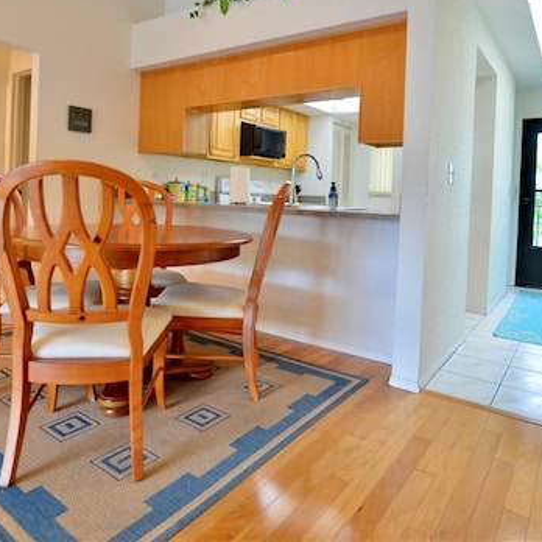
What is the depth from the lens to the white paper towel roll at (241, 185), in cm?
361.3
